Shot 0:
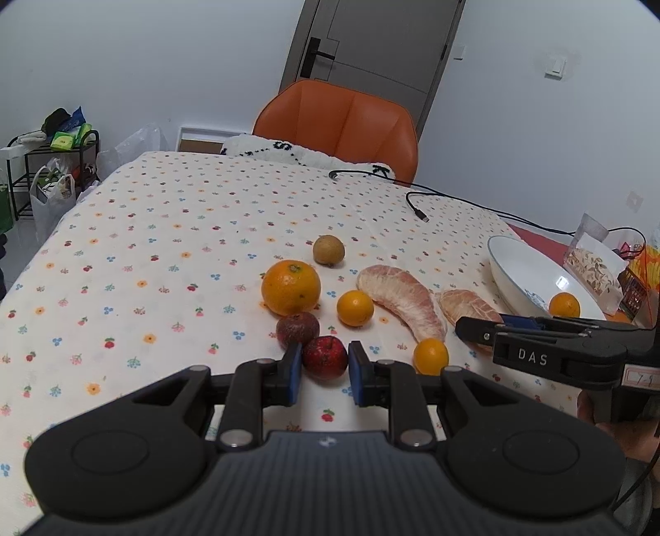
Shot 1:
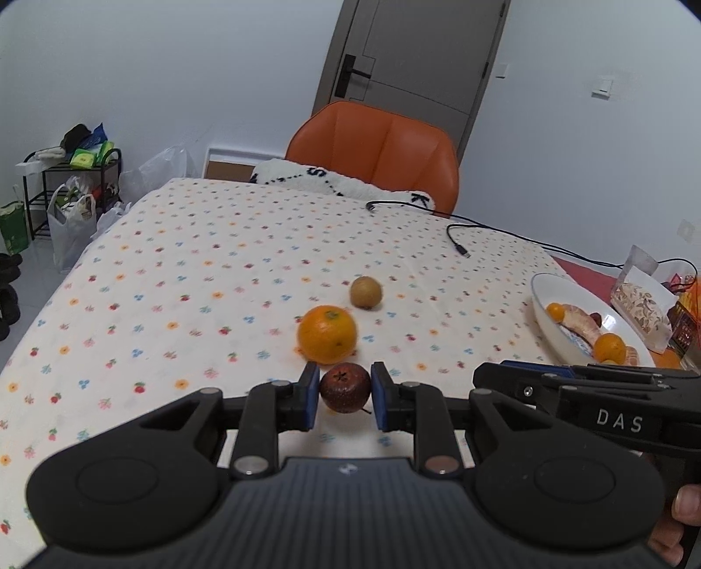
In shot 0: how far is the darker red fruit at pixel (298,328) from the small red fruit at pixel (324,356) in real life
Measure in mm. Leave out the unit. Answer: 24
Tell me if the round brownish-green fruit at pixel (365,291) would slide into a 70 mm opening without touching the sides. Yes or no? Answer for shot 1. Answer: Yes
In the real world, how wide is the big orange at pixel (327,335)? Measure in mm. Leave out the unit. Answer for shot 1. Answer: 38
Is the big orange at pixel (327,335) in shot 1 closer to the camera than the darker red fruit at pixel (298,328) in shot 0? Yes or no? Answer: No
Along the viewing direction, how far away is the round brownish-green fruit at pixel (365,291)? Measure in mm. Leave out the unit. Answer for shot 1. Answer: 266
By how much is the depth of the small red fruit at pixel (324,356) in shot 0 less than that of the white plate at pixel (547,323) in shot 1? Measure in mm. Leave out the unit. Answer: 126
